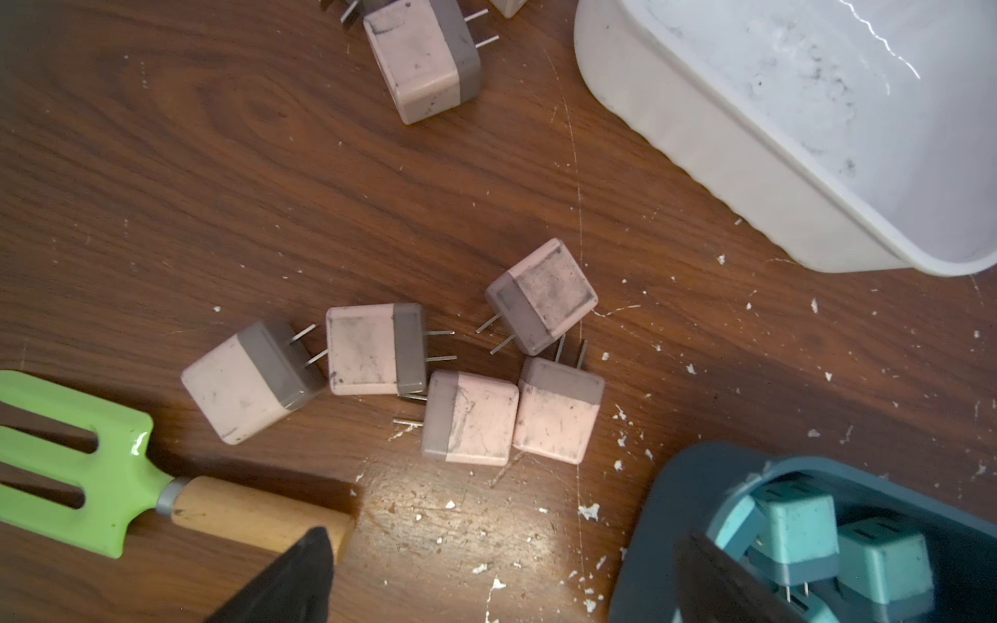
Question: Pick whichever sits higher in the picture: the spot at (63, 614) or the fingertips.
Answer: The fingertips

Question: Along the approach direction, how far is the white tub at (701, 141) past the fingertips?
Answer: 13.0 cm

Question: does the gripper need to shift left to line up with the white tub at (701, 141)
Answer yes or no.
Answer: No

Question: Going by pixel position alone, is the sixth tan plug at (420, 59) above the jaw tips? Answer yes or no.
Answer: Yes

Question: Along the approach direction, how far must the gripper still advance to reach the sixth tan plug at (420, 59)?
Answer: 13.3 cm

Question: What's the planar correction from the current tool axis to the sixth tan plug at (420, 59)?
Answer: Left by 3.6 cm and up by 11.9 cm

